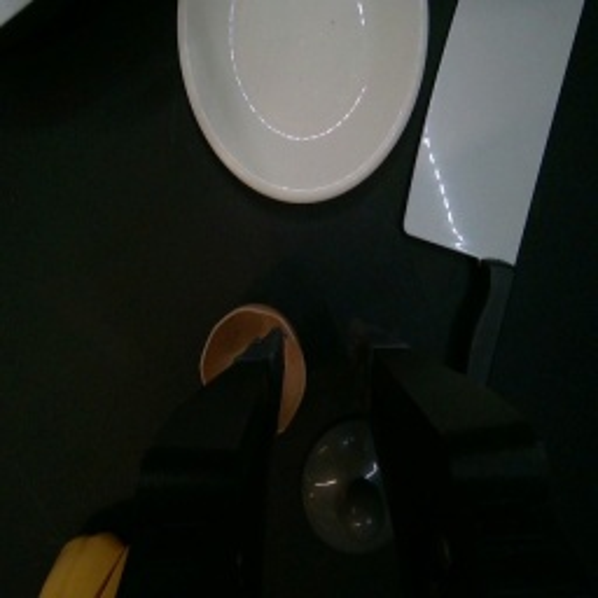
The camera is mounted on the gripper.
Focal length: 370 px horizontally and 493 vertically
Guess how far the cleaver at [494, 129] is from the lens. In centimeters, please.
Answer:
Approximately 16.1 cm.
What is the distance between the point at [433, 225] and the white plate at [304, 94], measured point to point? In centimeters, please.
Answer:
Approximately 7.2 cm.
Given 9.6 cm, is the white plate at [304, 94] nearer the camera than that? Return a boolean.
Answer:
False
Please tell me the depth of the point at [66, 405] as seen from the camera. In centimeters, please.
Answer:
Approximately 18.4 cm.
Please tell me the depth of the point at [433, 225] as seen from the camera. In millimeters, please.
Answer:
Approximately 166 mm.
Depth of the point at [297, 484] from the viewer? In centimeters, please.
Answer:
Approximately 18.4 cm.
